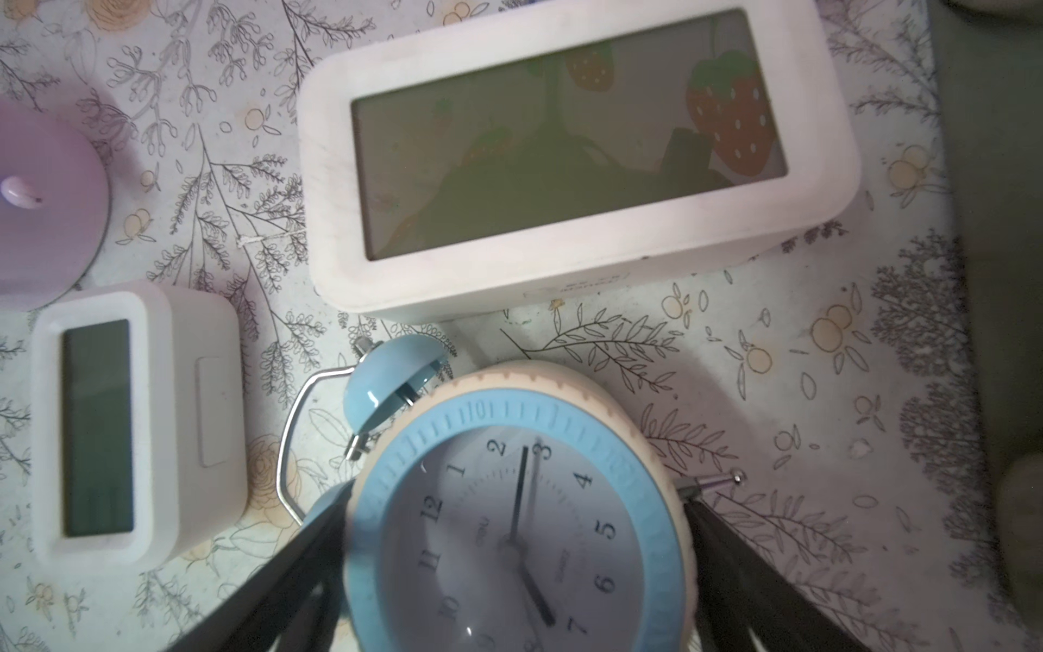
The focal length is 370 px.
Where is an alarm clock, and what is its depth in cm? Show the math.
Position in the image: (563, 148)
Edge pixels: (304, 196), (842, 96)
Size in pixels = √((842 - 304)² + (196 - 96)²) = 547 px
True size ≈ 13.9 cm
Distance = focal length × true size / size in pixels = 370 × 13.9 / 547 = 9.4 cm
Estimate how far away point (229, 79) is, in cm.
16.1
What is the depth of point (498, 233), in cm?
9.5
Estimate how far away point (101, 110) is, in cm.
16.7
